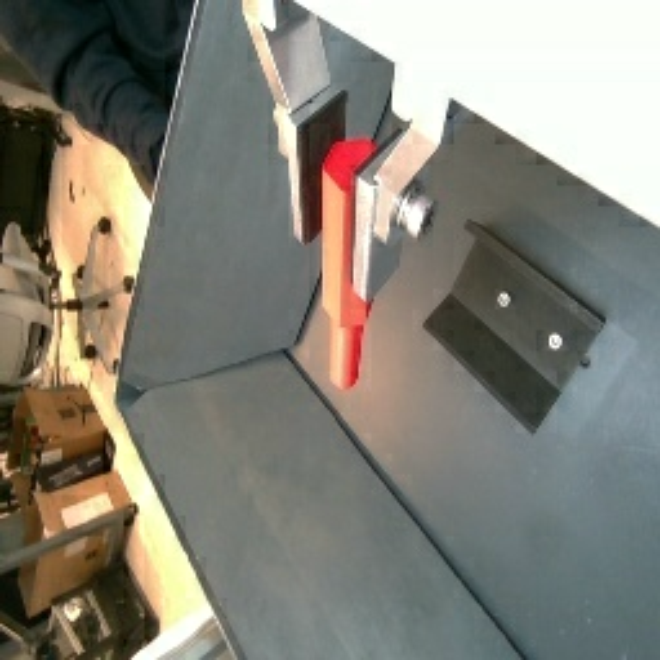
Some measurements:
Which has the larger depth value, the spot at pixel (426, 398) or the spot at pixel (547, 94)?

spot at pixel (426, 398)

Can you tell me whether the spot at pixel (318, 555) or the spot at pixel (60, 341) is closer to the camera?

spot at pixel (318, 555)

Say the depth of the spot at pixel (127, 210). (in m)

2.276

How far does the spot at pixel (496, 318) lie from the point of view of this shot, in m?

0.377

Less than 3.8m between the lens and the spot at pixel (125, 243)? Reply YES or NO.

YES

